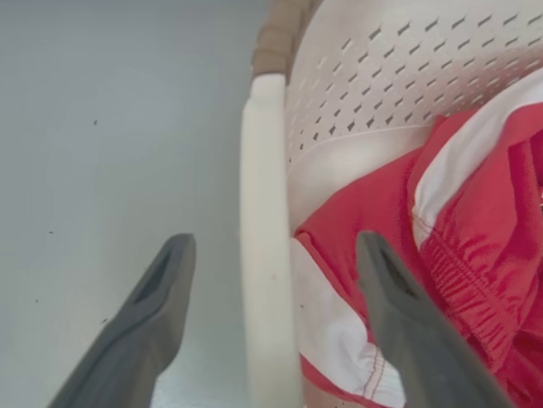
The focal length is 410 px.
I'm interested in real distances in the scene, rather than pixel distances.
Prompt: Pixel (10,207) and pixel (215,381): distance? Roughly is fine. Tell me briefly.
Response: I get 6 in.

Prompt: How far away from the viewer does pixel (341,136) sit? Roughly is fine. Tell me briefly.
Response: Approximately 9 in.

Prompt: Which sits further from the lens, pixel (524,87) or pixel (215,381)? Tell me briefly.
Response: It would be pixel (215,381).

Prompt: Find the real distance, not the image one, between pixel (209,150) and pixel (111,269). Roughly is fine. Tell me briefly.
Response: They're about 4 in apart.

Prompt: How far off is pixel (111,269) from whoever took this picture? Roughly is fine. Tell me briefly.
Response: About 9 in from the camera.

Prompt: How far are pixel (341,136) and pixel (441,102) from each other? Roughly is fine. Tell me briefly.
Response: 2 in

